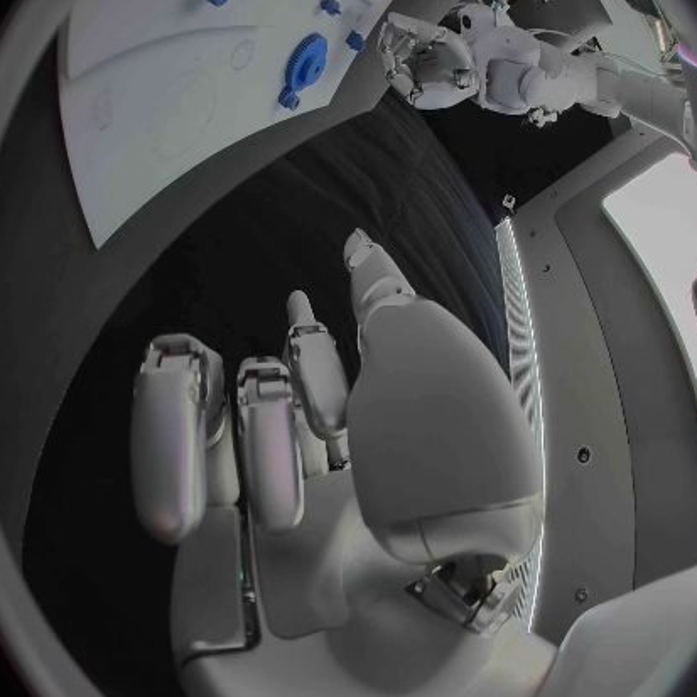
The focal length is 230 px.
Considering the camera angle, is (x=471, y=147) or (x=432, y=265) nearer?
(x=432, y=265)

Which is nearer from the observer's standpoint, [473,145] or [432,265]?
[432,265]

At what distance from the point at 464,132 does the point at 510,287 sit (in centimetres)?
160.5

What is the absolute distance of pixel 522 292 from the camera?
1.689 m

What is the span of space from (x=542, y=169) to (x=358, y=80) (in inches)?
120.69

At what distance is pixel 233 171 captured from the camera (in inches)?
9.82

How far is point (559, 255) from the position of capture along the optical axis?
1.446 m

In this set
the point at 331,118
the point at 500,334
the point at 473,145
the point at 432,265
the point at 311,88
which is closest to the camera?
the point at 311,88

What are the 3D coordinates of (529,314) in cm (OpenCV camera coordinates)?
(149.7, -21.1, 152.3)

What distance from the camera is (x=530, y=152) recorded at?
5.830 ft

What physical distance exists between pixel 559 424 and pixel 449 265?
41.35 inches

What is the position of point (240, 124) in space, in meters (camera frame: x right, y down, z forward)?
(-0.118, -0.187, 0.181)

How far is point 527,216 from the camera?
2081 mm

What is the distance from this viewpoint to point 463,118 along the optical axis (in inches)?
74.64

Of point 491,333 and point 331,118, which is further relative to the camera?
point 491,333

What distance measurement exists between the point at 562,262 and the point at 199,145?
7.866 ft

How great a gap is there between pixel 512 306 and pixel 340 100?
201.2 centimetres

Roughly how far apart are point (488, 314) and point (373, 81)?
144.7 centimetres

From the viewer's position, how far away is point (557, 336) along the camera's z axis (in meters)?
1.219

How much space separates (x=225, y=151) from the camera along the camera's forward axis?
20.6 cm

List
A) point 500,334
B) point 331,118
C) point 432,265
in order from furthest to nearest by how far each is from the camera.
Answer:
point 500,334 > point 432,265 > point 331,118

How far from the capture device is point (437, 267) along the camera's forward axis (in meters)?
1.139

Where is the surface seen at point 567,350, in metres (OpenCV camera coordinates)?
(1.486, 0.029, 1.109)
